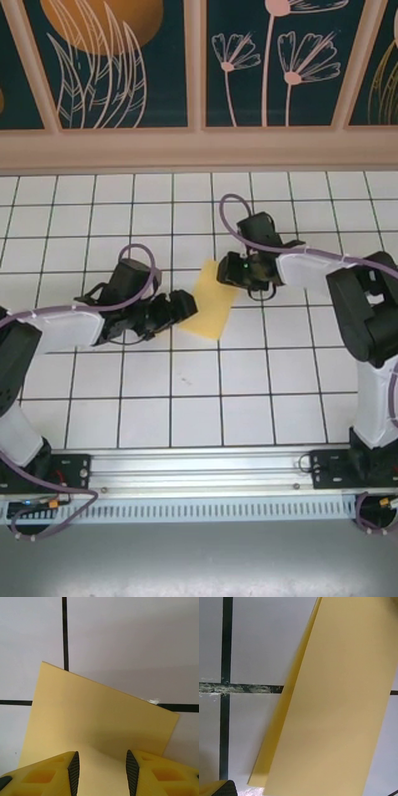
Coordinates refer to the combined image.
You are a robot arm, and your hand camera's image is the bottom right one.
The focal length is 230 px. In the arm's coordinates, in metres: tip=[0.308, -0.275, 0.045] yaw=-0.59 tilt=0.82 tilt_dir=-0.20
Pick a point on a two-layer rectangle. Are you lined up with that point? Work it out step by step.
Two-layer rectangle: at (341, 696)
Where the gripper would land if it went straight down: (273, 766)
Error right in the picture ~ 0.052 m
Error up in the picture ~ 0.031 m
Picture right, in the arm's axes = (cos(yaw), sin(yaw)) = (cos(-0.59), sin(-0.59)) = (0.831, -0.556)
Picture up, in the arm's axes = (-sin(yaw), cos(yaw)) = (0.556, 0.831)
Move = error right * picture right + error up * picture up = 0.052 * (0.831, -0.556) + 0.031 * (0.556, 0.831) = (0.060, -0.003) m
Goal = tip + move = (0.308, -0.275) + (0.060, -0.003) = (0.368, -0.278) m
Length of the move = sqrt(0.060**2 + (-0.003)**2) = 0.060 m
Lined up (within 0.02 m)? 0.060 >= 0.02, so no
